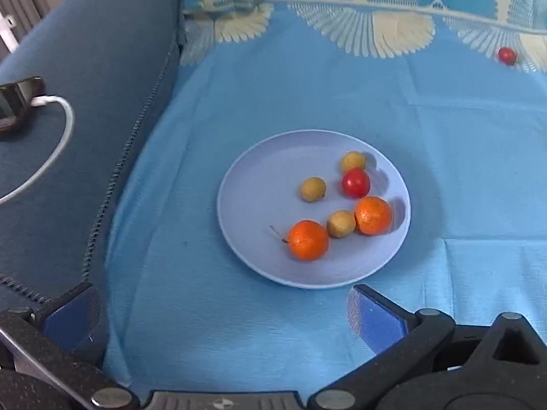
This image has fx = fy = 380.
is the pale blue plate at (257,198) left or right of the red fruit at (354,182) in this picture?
Left.
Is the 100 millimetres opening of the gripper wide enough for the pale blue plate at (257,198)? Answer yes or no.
No.
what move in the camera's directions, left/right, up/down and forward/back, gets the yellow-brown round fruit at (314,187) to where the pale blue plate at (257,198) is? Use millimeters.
59 millimetres to the left, 12 millimetres down and 16 millimetres forward.
